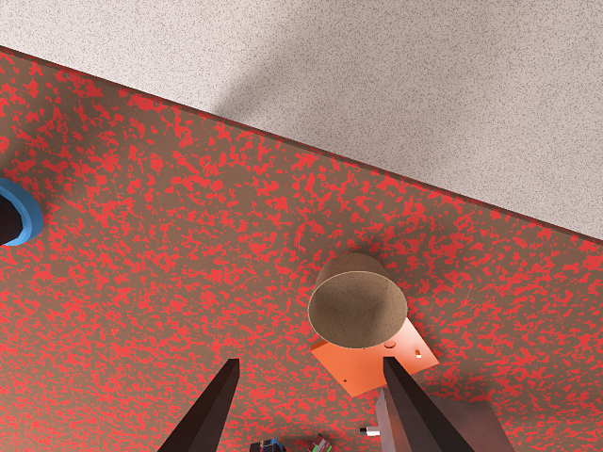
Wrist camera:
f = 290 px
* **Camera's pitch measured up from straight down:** 24 deg
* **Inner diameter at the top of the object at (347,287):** 11.4 cm
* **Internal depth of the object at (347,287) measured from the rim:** 5.5 cm
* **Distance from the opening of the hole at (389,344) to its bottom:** 0.3 cm
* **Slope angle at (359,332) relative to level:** 80 deg
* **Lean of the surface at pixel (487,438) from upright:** 0 deg
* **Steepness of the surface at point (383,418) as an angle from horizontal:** 89 deg
